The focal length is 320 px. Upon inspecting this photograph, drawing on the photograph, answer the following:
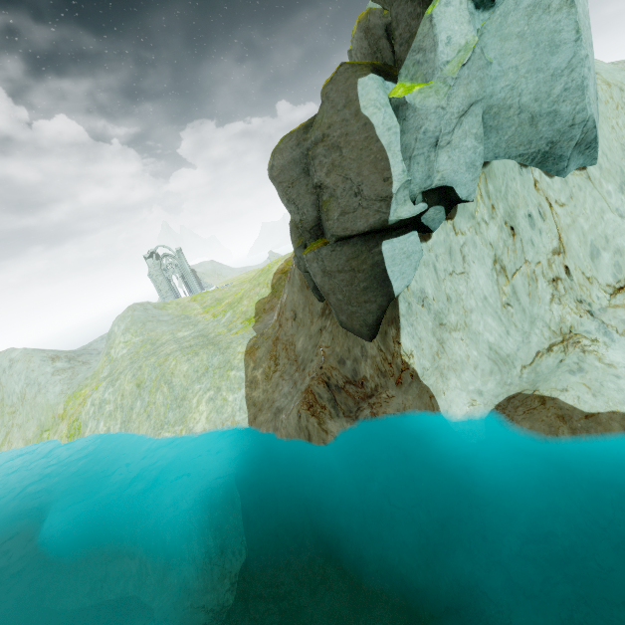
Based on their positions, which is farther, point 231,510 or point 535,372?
point 231,510

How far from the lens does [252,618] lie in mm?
13627

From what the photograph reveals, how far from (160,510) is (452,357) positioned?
17868 millimetres

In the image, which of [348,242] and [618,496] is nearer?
[618,496]

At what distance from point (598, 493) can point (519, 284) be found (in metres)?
7.37

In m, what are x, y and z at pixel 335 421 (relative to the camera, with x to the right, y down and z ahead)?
(1.11, 5.20, 15.13)

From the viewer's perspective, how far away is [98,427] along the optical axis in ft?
86.4

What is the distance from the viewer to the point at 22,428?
1244 inches

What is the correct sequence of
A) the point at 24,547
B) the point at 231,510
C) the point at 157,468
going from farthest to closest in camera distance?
the point at 24,547
the point at 157,468
the point at 231,510

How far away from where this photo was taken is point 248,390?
20.1 metres

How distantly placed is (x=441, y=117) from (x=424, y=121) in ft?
1.82

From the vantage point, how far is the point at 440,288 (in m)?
14.4

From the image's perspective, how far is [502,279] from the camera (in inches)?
517

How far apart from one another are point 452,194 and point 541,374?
776 centimetres

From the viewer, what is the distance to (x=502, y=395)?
41.8 ft

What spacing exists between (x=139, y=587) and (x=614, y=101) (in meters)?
31.6

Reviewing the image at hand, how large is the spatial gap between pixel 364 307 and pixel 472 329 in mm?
4700

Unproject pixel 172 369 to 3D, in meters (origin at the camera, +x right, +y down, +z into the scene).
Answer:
(-10.64, 4.37, 24.12)

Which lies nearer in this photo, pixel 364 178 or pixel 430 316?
pixel 364 178

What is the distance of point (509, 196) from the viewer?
12.6 metres

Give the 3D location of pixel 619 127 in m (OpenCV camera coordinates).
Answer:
(11.43, -6.87, 11.98)

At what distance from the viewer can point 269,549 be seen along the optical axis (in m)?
15.2

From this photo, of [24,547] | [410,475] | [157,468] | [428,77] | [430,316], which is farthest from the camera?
[24,547]
